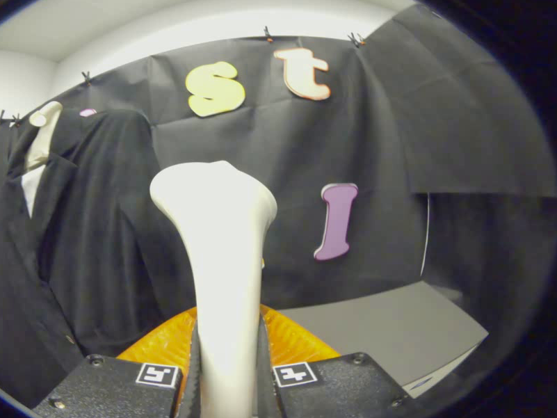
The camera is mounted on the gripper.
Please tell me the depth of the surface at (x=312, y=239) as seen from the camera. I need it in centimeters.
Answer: ~78.2 cm
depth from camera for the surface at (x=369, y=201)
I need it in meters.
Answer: ~0.770 m
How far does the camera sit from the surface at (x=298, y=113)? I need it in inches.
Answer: ~27.3 in
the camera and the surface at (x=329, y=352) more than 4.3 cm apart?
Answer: Yep
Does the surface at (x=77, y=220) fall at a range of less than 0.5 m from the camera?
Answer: Yep
